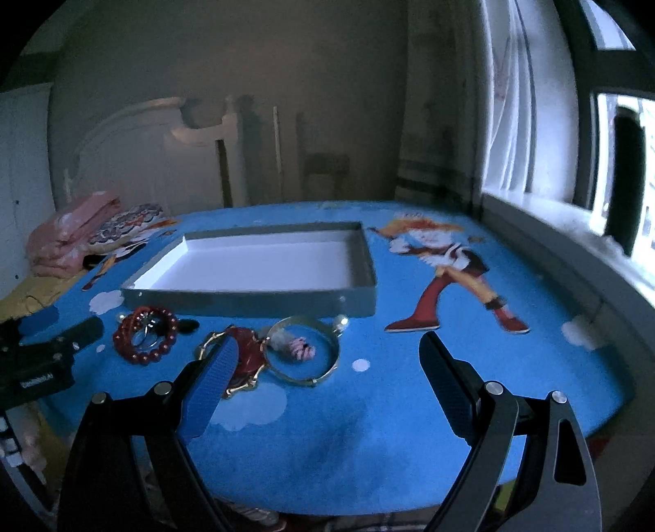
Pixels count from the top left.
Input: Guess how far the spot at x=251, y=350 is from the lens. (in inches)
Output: Roughly 7.0 in from the viewpoint.
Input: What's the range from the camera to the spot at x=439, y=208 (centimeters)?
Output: About 55.3 cm from the camera.
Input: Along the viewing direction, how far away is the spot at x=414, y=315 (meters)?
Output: It's 0.228 m away.
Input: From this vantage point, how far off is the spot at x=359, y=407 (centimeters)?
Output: It's 14.8 cm away.
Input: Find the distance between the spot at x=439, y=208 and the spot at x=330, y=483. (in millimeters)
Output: 585 mm or so.
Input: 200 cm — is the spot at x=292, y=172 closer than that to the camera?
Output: yes
